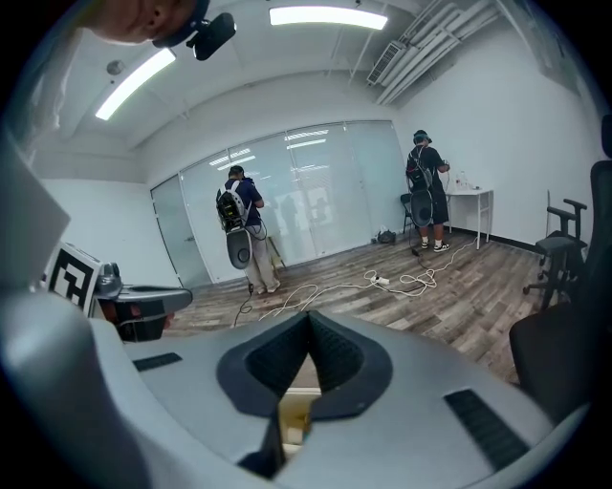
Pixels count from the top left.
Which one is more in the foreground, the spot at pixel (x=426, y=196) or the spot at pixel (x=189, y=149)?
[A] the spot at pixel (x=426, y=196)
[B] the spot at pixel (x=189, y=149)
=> A
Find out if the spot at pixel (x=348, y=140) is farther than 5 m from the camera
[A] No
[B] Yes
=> A
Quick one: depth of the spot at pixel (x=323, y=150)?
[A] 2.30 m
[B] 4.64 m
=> A
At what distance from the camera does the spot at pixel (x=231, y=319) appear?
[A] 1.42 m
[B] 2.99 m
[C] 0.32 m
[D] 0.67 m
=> A
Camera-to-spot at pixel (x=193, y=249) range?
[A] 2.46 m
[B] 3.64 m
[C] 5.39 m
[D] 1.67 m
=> A
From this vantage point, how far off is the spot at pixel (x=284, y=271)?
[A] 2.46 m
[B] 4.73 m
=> A
